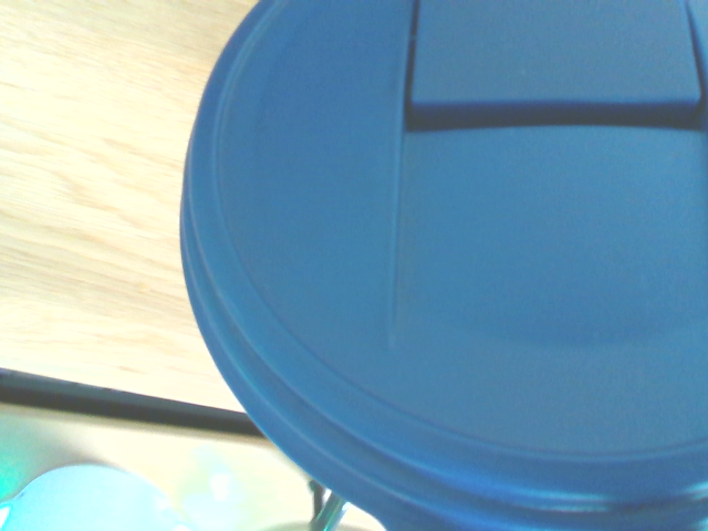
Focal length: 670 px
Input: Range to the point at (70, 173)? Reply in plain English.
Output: The range from the camera to the point at (70, 173) is 36.5 centimeters.
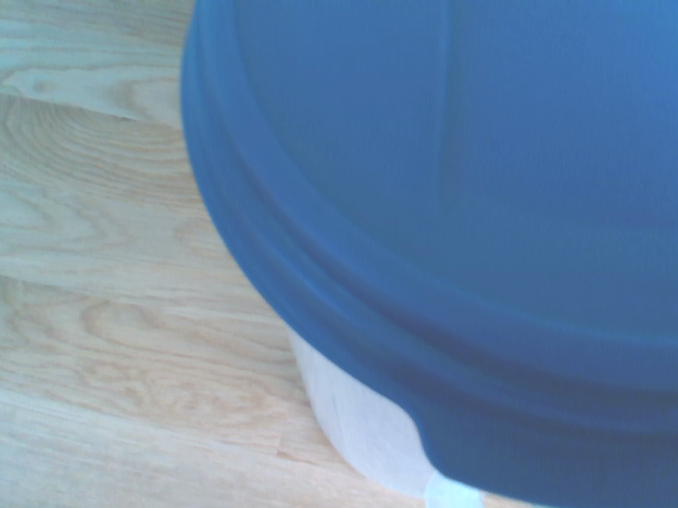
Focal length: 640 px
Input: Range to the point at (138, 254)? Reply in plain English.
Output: The range from the camera to the point at (138, 254) is 31.3 centimeters.
